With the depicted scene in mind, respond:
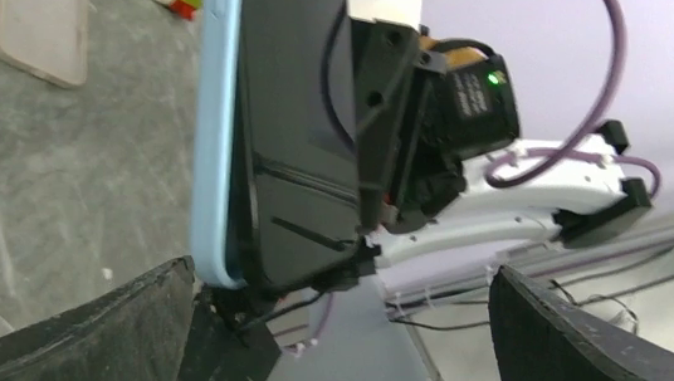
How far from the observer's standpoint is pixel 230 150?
15.6 centimetres

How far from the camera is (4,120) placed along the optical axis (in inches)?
16.36

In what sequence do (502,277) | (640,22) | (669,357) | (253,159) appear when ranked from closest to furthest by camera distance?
(669,357) → (502,277) → (253,159) → (640,22)

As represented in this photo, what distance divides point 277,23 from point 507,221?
413mm

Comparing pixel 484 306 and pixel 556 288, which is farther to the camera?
pixel 484 306

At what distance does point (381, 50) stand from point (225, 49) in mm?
116

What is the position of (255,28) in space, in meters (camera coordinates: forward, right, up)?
(0.157, -0.023, 0.046)

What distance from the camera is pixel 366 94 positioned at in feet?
0.798

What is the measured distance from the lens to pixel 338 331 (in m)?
0.758

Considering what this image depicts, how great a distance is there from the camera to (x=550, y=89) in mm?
755

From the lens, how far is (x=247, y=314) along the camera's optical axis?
1.869 ft

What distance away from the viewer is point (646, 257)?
77.3cm

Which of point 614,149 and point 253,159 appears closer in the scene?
point 253,159

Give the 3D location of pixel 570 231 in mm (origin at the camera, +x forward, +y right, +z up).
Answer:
(529, 233, -41)

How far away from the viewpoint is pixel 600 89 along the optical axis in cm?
74.8

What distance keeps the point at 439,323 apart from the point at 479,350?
0.253 meters

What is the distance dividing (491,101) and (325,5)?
16.9 centimetres

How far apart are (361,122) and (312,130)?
52 mm

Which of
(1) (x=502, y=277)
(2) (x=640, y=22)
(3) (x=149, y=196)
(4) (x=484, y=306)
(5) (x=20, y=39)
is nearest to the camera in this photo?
(1) (x=502, y=277)

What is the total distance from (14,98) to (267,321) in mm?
328

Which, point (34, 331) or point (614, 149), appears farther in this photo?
point (614, 149)

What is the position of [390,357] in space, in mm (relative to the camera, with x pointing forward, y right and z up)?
(884, 89, -276)

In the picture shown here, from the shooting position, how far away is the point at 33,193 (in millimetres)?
416
